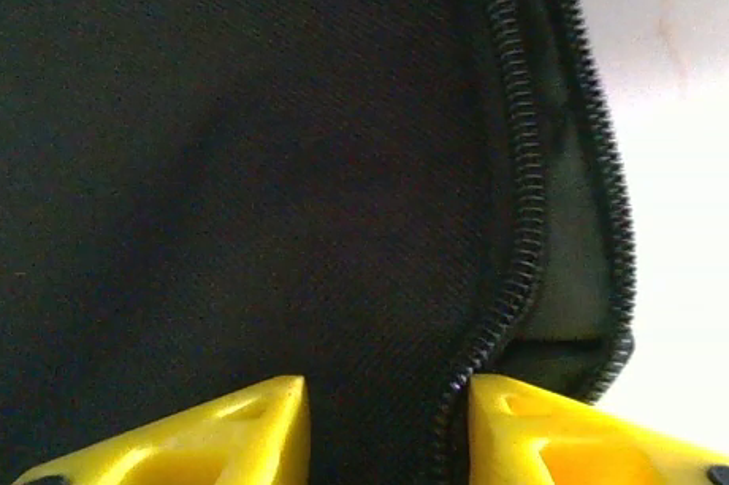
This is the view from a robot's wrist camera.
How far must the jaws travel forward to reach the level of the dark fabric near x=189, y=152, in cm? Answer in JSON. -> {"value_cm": 5.4}
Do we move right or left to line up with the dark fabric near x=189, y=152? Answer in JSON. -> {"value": "left"}
